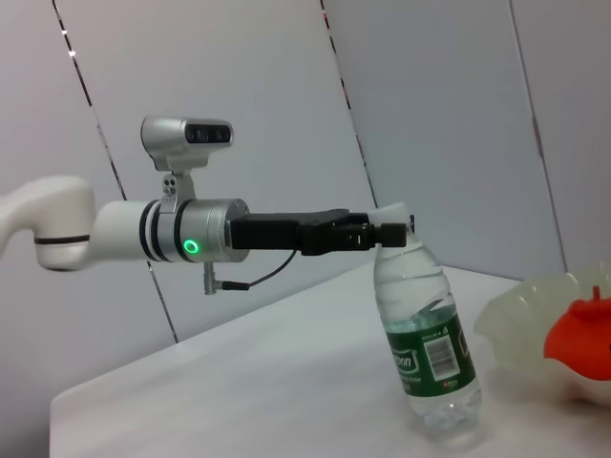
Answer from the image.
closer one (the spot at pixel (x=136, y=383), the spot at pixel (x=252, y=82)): the spot at pixel (x=136, y=383)
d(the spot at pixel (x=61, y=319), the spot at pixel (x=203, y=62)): 44 centimeters
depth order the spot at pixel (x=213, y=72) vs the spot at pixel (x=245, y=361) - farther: the spot at pixel (x=213, y=72)
